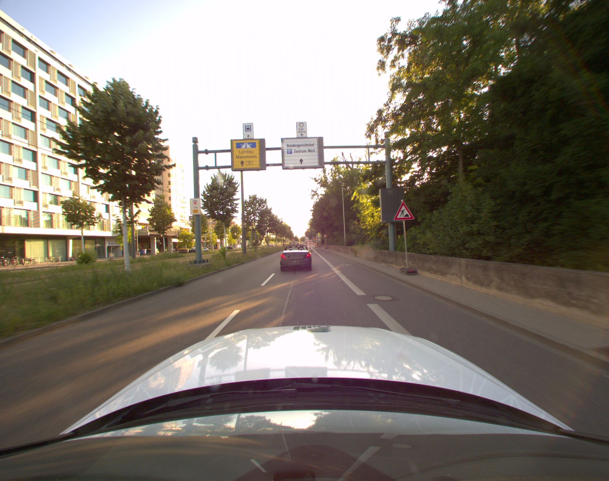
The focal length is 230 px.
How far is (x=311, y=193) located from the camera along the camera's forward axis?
38.5m

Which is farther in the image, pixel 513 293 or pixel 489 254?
pixel 489 254

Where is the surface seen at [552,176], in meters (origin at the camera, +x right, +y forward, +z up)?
(5.92, 5.52, 1.49)

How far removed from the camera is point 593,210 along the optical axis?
442 centimetres

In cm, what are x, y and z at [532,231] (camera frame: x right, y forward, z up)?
(598, 609, 20)

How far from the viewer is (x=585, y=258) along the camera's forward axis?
4757 millimetres

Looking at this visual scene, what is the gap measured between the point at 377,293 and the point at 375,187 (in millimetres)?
11206

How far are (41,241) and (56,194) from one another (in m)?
12.8

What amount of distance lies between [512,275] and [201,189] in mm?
18300

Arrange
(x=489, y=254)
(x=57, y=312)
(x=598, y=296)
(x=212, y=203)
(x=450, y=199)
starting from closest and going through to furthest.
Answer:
(x=598, y=296), (x=57, y=312), (x=489, y=254), (x=450, y=199), (x=212, y=203)

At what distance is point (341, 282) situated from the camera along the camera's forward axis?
27.3ft

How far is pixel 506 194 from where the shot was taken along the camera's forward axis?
23.4ft

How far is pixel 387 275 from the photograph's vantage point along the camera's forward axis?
9.67 meters

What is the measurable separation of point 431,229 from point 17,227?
48635mm

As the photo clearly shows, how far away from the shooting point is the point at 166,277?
26.6 ft

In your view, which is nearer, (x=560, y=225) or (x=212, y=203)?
(x=560, y=225)

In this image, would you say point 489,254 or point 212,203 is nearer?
point 489,254

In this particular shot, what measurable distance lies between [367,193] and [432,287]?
11122 mm

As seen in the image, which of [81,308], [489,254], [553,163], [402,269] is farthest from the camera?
[402,269]

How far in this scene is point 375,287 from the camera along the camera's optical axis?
7395 millimetres

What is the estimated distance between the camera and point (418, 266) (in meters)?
8.95

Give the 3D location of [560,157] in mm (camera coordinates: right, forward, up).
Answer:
(5644, 5114, 1820)

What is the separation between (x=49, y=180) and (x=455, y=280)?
52.9 m
